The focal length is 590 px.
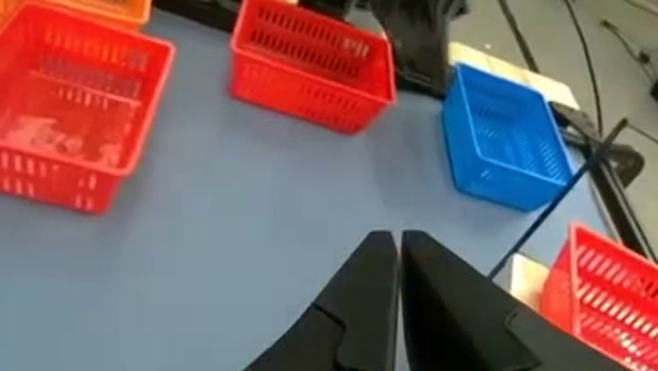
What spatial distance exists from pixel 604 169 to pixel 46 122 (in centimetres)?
57.1

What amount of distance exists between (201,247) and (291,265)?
6.4 centimetres

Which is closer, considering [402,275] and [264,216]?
[402,275]

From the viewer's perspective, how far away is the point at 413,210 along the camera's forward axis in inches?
20.19

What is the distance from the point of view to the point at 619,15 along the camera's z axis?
3.784m

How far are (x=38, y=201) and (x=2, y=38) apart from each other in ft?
0.377

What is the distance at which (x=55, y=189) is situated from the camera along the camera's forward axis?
1.219 feet

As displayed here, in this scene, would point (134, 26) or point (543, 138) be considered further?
point (543, 138)

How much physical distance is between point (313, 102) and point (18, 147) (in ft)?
0.821

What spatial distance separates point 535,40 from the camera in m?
2.970

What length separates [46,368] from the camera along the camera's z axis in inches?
12.69

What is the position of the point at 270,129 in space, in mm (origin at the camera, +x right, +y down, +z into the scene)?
(-51, -49, 517)

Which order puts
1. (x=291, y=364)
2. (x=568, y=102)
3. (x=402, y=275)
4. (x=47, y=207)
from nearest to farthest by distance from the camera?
(x=291, y=364) < (x=402, y=275) < (x=47, y=207) < (x=568, y=102)

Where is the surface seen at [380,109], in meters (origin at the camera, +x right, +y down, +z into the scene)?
(0.046, -0.067, 0.521)

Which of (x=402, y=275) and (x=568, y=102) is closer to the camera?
(x=402, y=275)

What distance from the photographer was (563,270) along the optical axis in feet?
1.285

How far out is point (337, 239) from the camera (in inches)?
18.04

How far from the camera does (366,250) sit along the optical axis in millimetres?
97

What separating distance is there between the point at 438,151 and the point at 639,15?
4068mm

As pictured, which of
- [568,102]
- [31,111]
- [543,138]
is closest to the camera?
[31,111]

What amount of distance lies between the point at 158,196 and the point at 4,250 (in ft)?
0.337

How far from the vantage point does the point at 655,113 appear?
2976mm

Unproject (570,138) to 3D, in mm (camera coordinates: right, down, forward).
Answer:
(286, -56, 687)
